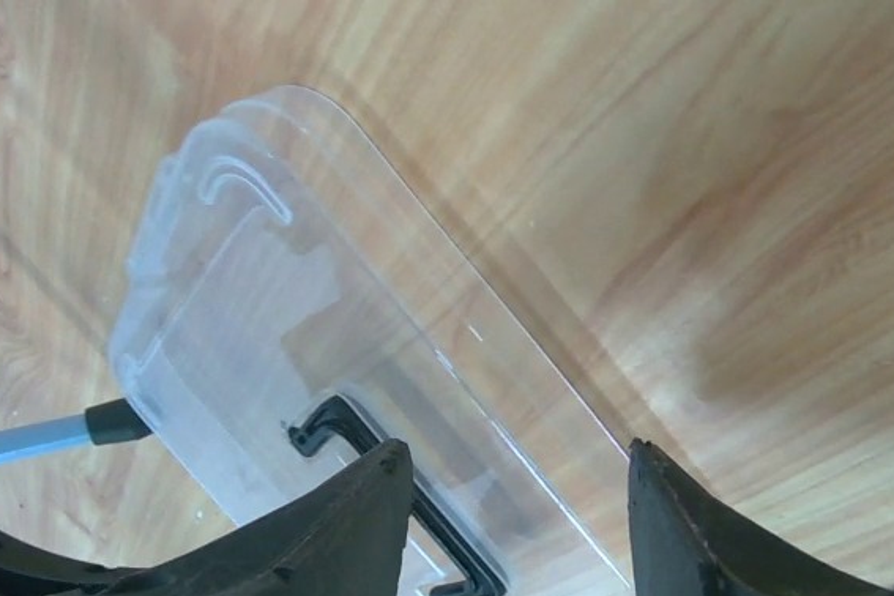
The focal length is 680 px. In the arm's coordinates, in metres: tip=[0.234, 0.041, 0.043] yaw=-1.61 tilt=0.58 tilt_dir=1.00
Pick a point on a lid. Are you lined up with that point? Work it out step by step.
Lid: pixel (320, 338)
Spot straight below the gripper: (576, 385)
Error right in the image ~ -0.092 m
Error up in the image ~ -0.012 m (as if seen from straight overhead; perspective puts the point's pixel above the landing spot)
Image right, in the arm's axes = (cos(yaw), sin(yaw)) = (cos(-1.61), sin(-1.61)) = (-0.039, -0.999)
Image up, in the arm's axes = (-sin(yaw), cos(yaw)) = (0.999, -0.039)
Move = error right * image right + error up * image up = -0.092 * (-0.039, -0.999) + (-0.012) * (0.999, -0.039) = (-0.008, 0.092) m
Goal = tip + move = (0.234, 0.041) + (-0.008, 0.092) = (0.226, 0.133) m
Length of the move = sqrt((-0.008)**2 + 0.092**2) = 0.092 m
Lined up (within 0.02 m)? 0.092 >= 0.02, so no
